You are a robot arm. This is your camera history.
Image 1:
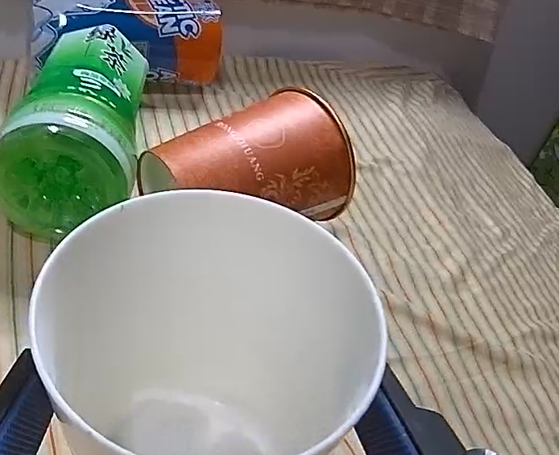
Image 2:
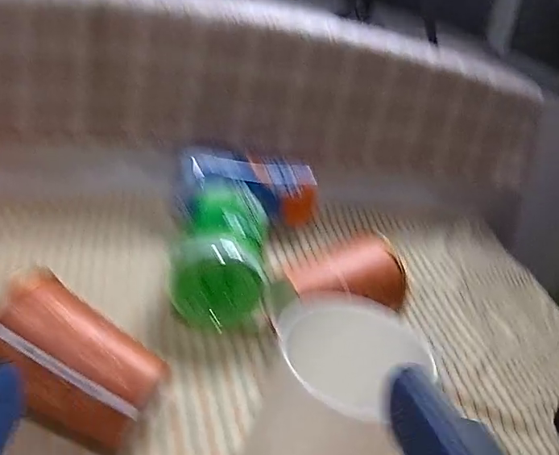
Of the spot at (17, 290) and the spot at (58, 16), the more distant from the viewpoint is the spot at (58, 16).
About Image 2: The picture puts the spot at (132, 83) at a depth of 40.1 cm.
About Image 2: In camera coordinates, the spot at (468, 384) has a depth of 38.5 cm.
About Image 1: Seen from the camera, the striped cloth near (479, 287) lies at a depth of 31.6 cm.
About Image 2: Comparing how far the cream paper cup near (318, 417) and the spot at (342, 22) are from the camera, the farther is the spot at (342, 22).
